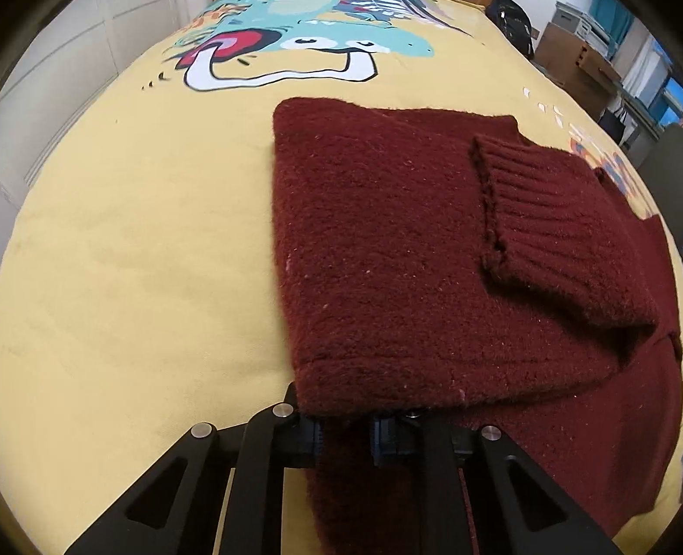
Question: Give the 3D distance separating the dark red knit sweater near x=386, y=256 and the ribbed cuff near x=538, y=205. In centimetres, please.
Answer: Roughly 10.5 centimetres in a straight line.

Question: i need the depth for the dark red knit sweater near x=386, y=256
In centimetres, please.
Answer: Roughly 10.3 centimetres from the viewpoint.

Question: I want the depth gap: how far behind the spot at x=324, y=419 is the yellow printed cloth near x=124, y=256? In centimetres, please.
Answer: I'd say 5.6 centimetres.

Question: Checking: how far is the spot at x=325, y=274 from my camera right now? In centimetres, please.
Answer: That's 9.8 centimetres.

